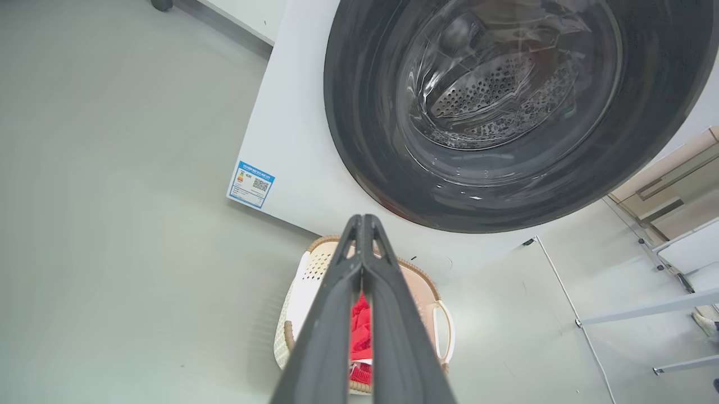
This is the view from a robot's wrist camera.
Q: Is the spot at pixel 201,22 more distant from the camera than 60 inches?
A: no
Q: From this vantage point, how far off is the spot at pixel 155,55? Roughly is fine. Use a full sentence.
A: Measured from the camera, the spot at pixel 155,55 is 29 inches away.
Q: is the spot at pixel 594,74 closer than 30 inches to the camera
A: yes
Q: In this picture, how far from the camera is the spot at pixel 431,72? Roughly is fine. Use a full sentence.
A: In camera coordinates, the spot at pixel 431,72 has a depth of 15 inches.
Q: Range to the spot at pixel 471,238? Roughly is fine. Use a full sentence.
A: Seen from the camera, the spot at pixel 471,238 lies at a depth of 23 inches.
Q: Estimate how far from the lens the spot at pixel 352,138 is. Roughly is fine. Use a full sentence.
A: Relative to the camera, the spot at pixel 352,138 sits at a depth of 16 inches.
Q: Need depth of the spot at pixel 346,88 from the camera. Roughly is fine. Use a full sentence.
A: Along the camera's viewing axis, the spot at pixel 346,88 is 14 inches out.
